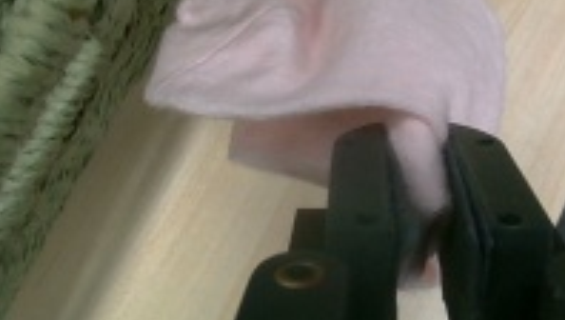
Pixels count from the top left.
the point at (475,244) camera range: 3.1 inches
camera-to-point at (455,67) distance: 5.0 inches
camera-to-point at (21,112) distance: 3.7 inches
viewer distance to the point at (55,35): 3.7 inches
